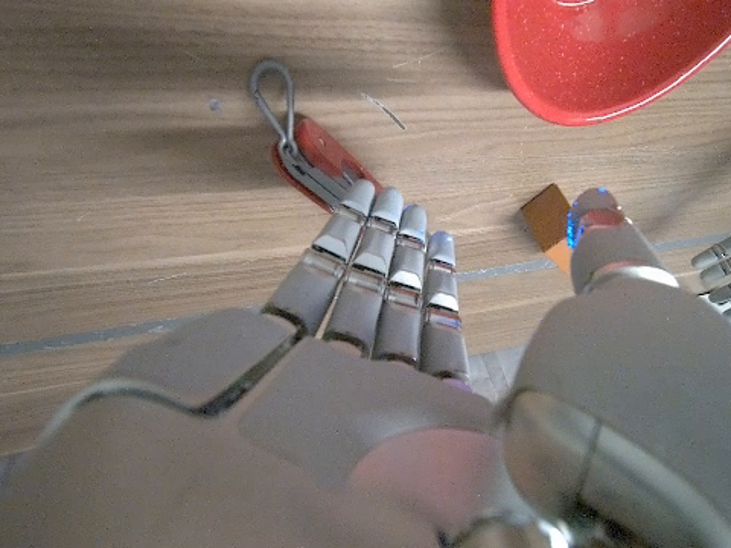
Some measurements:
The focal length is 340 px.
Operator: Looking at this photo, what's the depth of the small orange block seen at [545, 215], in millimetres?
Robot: 290 millimetres
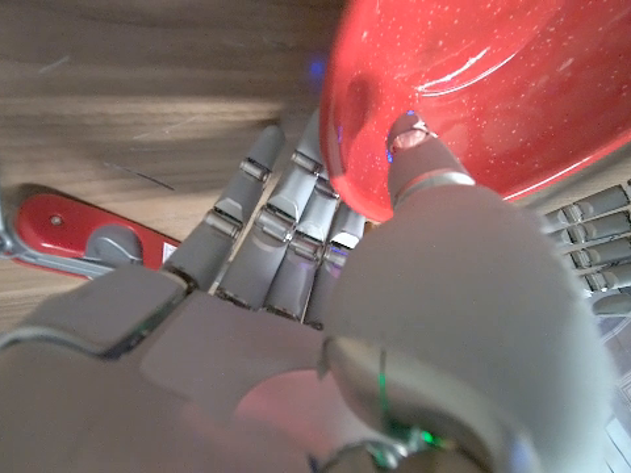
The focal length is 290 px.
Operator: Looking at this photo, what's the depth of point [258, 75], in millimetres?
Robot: 130 millimetres
